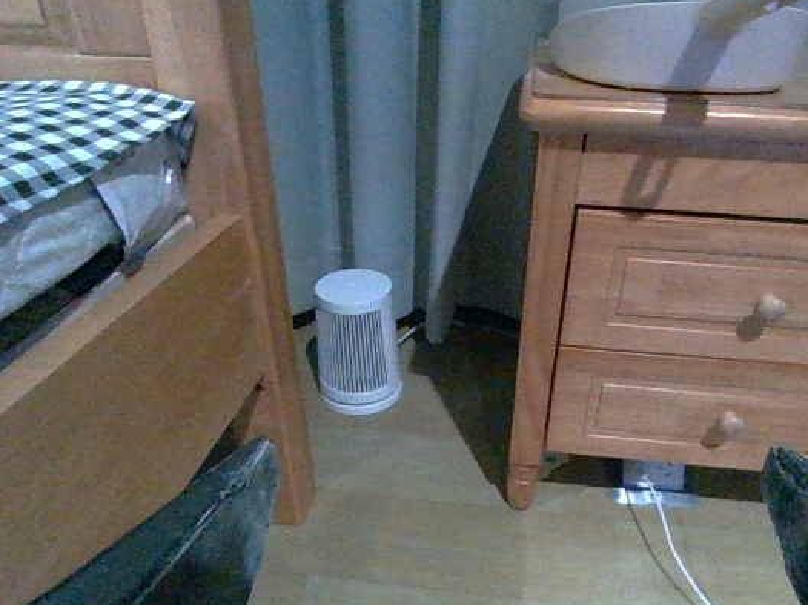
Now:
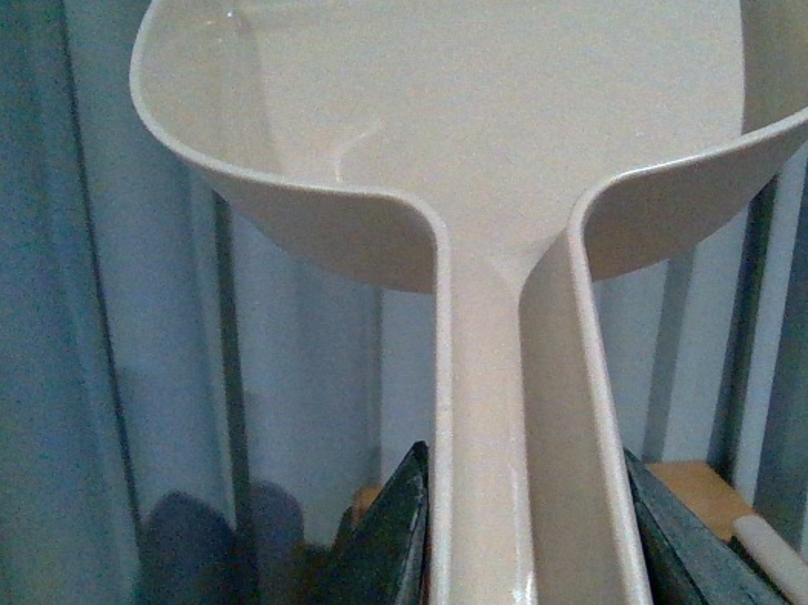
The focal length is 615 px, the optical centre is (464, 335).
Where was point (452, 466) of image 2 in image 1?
moved
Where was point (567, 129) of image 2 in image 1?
out of view
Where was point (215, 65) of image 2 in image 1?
out of view
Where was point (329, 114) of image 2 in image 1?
out of view
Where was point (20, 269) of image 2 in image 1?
out of view
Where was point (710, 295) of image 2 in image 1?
out of view
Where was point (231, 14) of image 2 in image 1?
out of view
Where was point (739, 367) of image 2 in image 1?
out of view
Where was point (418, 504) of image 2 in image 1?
on the gripper
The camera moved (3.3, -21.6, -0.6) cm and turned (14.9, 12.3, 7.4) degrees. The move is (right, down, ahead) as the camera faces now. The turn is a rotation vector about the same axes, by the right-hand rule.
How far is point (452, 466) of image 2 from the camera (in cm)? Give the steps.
Match in image 1: it moved, so can't triangulate
Depth ≈ 8.5 cm
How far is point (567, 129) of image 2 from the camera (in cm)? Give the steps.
Match in image 1: out of view, so can't triangulate
Depth ≈ 20.8 cm
